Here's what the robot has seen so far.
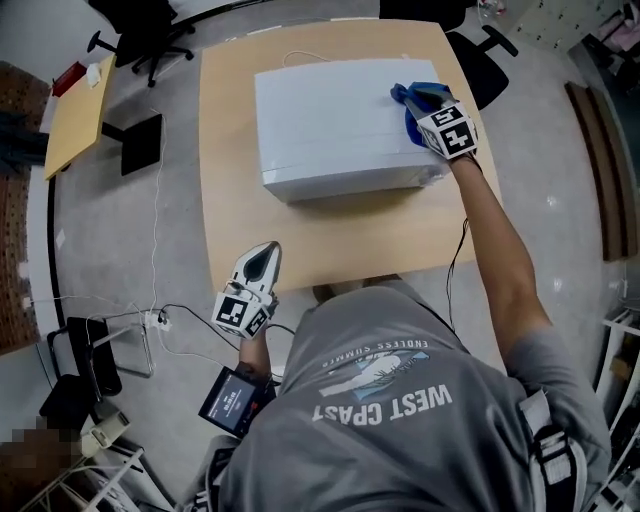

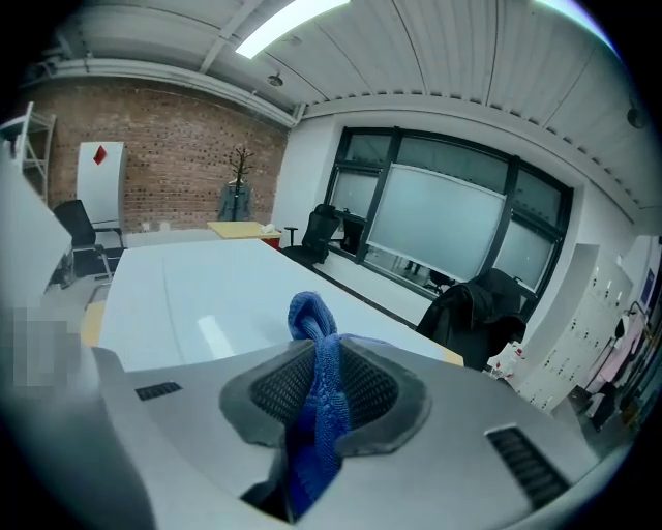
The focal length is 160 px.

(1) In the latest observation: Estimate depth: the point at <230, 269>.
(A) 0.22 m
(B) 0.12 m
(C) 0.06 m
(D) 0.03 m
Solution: A
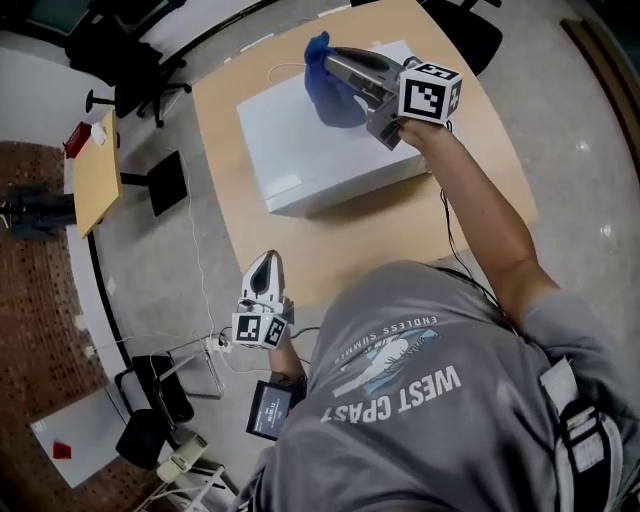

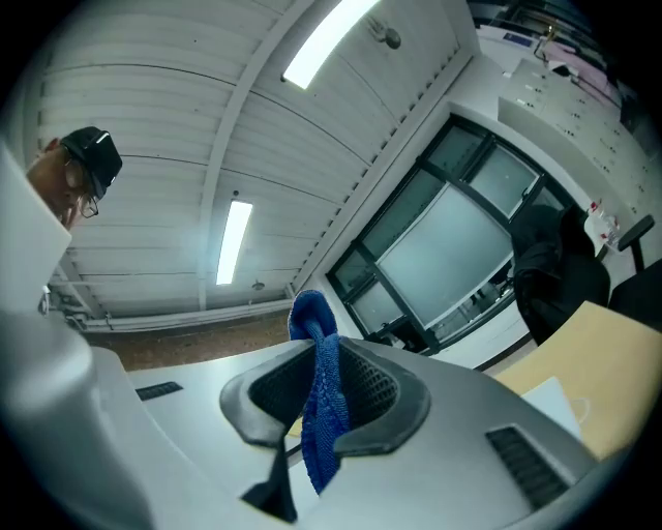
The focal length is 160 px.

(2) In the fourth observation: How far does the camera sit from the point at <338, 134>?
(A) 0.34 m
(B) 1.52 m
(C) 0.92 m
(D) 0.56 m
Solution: B
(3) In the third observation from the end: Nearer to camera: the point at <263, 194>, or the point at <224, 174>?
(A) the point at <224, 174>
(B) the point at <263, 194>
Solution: A
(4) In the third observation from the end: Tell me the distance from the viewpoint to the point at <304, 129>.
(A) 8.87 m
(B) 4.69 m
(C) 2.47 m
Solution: C
